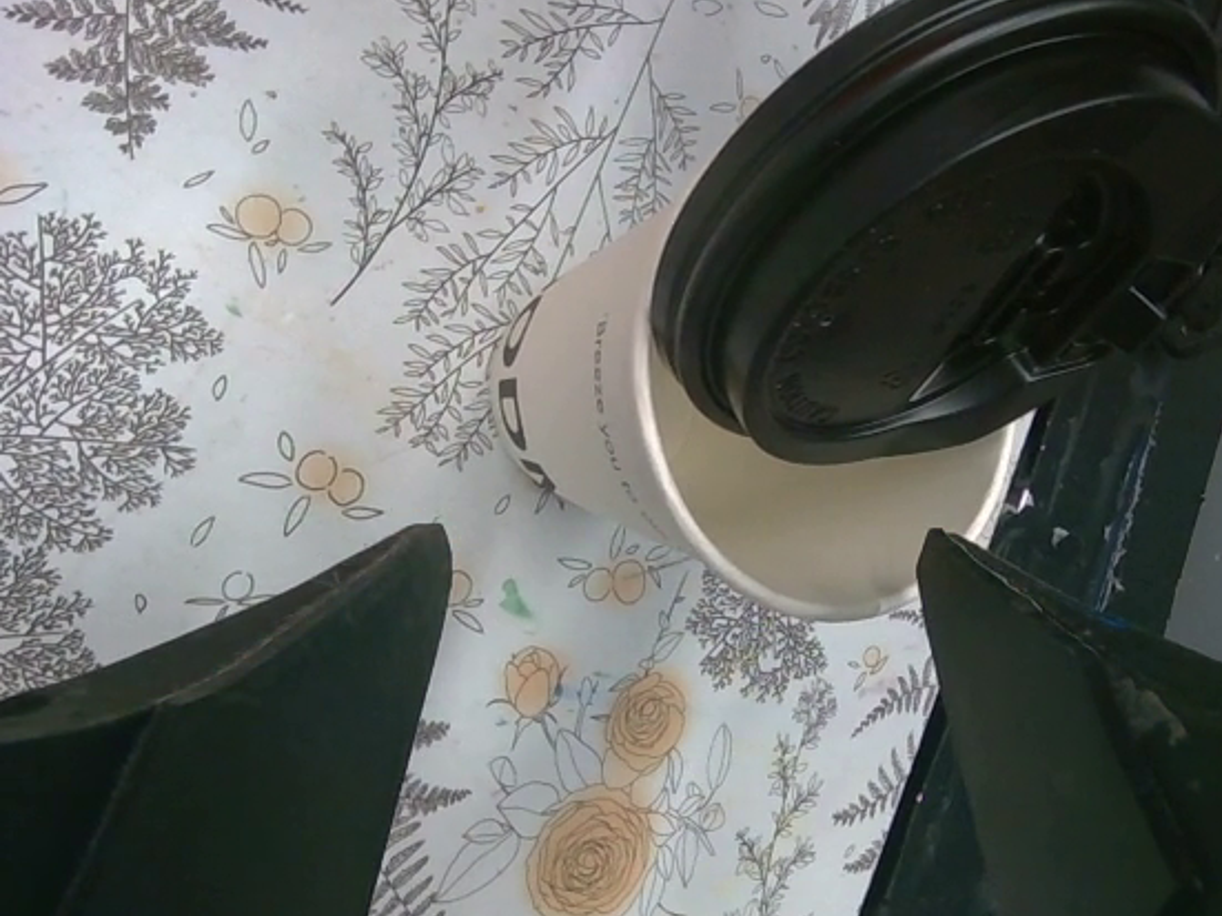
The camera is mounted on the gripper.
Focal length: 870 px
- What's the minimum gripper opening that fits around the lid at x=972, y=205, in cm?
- 8.0 centimetres
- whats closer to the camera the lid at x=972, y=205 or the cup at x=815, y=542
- the lid
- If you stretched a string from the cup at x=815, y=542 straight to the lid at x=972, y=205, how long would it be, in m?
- 0.077 metres
